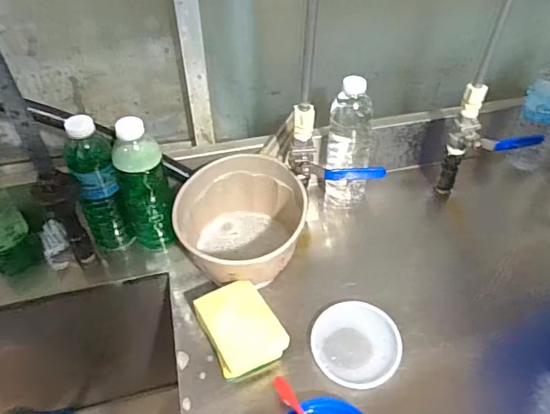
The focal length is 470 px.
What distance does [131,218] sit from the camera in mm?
679

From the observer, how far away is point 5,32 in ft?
2.114

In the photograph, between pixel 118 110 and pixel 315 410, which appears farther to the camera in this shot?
pixel 118 110

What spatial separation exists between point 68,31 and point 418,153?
0.576 meters

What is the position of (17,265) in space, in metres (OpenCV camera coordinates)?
(-0.370, 0.084, 0.706)

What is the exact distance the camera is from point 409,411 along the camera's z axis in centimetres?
56.2

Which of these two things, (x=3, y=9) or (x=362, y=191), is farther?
(x=362, y=191)

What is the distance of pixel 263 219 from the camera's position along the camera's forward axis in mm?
719

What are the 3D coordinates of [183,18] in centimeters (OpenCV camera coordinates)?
(-12.3, -25.4, 63.2)

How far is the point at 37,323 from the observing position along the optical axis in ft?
3.499

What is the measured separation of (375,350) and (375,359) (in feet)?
0.042

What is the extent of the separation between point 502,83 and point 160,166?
632 millimetres

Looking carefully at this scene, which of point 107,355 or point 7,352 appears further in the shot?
point 7,352

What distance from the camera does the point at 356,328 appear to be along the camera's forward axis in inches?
23.85

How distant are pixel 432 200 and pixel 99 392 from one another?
701 mm

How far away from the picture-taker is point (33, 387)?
1059 millimetres

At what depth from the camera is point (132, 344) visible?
0.920 meters

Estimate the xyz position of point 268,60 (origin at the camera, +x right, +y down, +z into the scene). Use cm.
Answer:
(-1.0, -22.8, 72.5)

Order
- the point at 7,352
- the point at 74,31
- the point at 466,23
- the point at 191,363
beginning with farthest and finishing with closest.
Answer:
the point at 7,352
the point at 466,23
the point at 74,31
the point at 191,363

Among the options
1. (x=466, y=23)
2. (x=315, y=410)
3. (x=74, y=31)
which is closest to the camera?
(x=315, y=410)

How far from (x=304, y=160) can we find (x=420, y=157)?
0.954 ft

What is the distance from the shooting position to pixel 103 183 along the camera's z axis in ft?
2.041

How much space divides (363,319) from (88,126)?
418 millimetres
